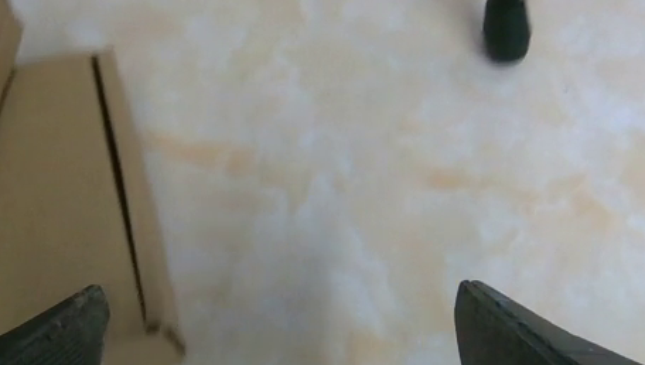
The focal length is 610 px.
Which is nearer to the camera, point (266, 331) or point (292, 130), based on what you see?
point (266, 331)

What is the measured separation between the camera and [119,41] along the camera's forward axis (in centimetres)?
25.3

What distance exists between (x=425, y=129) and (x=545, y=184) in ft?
0.167

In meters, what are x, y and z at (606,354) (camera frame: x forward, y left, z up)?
(0.101, -0.046, -0.028)

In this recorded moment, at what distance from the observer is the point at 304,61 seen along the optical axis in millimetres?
257

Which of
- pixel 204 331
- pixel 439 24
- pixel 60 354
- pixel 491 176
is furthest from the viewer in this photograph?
pixel 439 24

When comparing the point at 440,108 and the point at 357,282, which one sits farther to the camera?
the point at 440,108

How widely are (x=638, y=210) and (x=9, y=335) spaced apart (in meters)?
0.225

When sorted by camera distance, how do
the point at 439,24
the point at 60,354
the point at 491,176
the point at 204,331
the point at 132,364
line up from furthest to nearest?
the point at 439,24 > the point at 491,176 > the point at 204,331 > the point at 132,364 > the point at 60,354

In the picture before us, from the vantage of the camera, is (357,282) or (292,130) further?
(292,130)

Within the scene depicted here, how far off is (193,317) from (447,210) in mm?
102

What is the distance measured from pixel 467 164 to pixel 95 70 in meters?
0.141

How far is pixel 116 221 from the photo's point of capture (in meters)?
0.169

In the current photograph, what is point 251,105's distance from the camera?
0.806 feet

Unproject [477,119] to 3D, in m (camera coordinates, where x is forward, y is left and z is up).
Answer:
(0.252, -0.062, 0.025)

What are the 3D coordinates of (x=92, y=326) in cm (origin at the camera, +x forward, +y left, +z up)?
(12.9, 5.0, -3.1)

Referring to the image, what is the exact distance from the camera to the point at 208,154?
0.771ft

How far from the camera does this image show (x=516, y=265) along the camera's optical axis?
0.228m

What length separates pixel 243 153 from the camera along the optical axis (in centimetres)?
23.7

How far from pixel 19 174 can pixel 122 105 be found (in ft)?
0.121

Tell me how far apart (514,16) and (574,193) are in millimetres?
73

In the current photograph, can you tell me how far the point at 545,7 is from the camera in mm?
279

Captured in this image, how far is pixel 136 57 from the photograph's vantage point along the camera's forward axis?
25.0 centimetres
